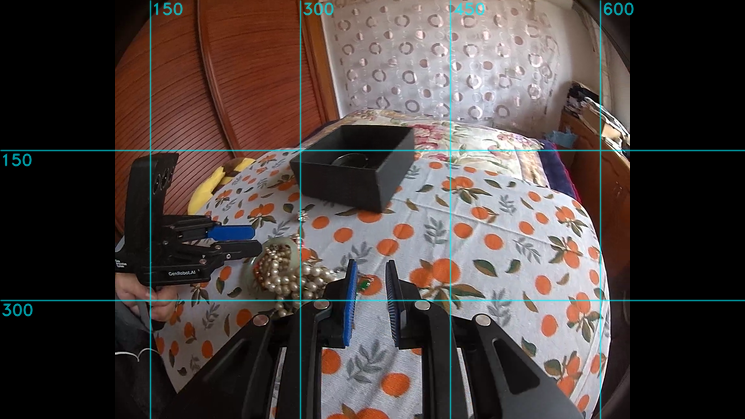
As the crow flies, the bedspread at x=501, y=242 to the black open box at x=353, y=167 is 0.169 m.
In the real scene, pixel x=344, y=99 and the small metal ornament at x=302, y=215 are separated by 2.302 m, point to point.
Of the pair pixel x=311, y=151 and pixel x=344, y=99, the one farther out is pixel x=344, y=99.
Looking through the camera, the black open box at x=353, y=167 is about 0.192 m away.
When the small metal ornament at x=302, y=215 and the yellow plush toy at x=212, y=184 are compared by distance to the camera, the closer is the small metal ornament.
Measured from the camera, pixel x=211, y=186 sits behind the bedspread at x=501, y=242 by 0.306 m.
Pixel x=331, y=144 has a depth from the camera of 0.296 m.
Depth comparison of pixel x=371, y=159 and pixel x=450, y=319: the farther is pixel x=371, y=159.
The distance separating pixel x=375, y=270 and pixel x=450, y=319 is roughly 0.109 m.
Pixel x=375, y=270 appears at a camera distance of 0.173 m.
